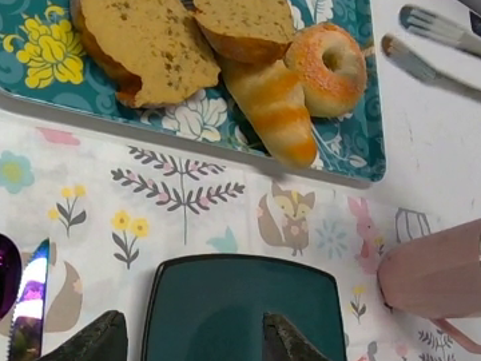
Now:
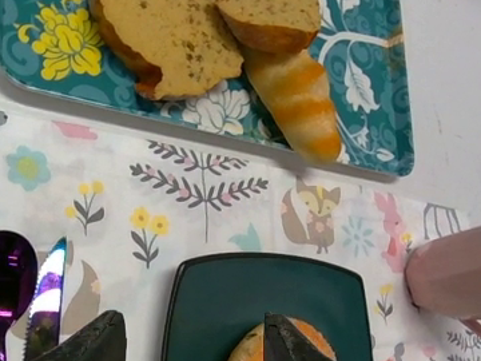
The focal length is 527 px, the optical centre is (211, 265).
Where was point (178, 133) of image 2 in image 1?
[157, 139]
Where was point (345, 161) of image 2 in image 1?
[319, 167]
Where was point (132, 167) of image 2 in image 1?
[114, 172]
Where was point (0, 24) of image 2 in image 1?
out of view
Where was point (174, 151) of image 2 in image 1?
[154, 157]
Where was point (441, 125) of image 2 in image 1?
[412, 133]
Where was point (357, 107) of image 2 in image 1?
[330, 115]
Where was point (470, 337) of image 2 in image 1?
[441, 336]
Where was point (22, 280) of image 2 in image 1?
[6, 279]
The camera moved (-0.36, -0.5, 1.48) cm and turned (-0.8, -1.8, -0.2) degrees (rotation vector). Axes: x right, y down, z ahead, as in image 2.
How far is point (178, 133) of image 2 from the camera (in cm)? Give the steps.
Same point in image 1: (157, 139)
Lens distortion: small
Corrected for the turn = (157, 139) rotated by (0.8, 1.8, 0.2) degrees = (174, 131)
Disparity in x = 174 − 178 = -4 px, too small to triangulate
Depth by eye ≈ 37.5 cm
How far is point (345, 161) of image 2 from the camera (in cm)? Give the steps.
Same point in image 1: (319, 167)
Lens distortion: small
Corrected for the turn = (319, 167) rotated by (0.8, 1.8, 0.2) degrees = (337, 159)
Disparity in x = 337 − 345 = -8 px, too small to triangulate
Depth by eye ≈ 44.3 cm
